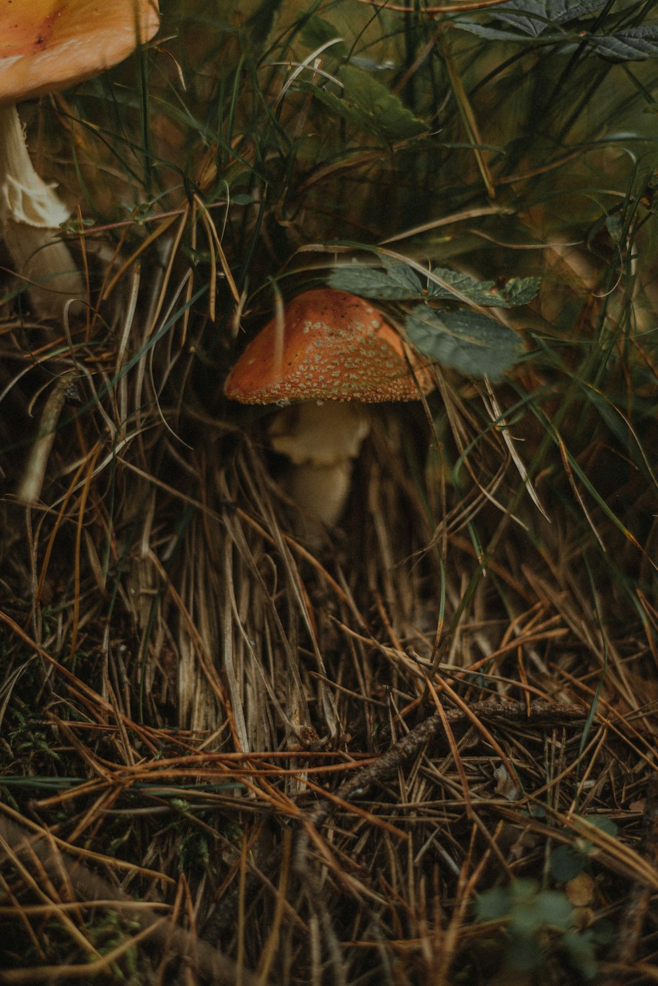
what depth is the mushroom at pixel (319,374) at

Roughly 27.2 cm

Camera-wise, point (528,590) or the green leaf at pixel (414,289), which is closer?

The green leaf at pixel (414,289)

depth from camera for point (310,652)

Roughly 29.3 cm

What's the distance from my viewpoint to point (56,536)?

Roughly 30.0 cm

